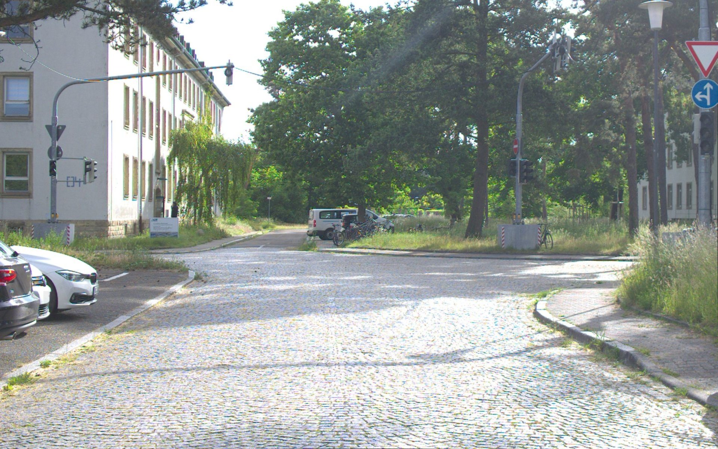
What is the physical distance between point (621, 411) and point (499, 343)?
17.6 feet

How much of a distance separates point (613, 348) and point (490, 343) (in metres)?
1.69

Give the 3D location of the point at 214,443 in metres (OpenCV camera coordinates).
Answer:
(-0.95, 1.49, 8.60)

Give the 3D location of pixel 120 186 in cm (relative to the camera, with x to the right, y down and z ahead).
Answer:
(-1078, -150, 5866)

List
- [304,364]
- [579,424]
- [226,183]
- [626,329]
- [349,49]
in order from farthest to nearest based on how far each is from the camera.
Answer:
[226,183] → [349,49] → [626,329] → [304,364] → [579,424]

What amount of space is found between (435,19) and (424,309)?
105ft

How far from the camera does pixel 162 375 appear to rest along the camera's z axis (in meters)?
12.4

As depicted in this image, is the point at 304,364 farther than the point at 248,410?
Yes

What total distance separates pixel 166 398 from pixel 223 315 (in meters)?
8.79

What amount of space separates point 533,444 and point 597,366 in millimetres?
5196

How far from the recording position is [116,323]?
18.6 meters

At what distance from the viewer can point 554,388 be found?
11.6 metres

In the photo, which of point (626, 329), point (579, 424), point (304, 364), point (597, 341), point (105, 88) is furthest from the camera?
point (105, 88)

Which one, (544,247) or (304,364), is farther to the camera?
(544,247)

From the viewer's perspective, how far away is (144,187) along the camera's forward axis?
65711mm

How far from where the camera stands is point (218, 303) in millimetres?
22783

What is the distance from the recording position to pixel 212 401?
10.5 m

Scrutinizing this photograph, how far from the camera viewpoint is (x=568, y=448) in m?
8.62

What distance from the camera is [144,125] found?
65.6 meters

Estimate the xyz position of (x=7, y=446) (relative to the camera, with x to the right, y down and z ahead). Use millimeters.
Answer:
(-2380, 1532, 8731)

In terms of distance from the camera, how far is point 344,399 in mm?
10632

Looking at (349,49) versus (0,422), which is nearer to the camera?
(0,422)

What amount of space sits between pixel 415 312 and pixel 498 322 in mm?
1512
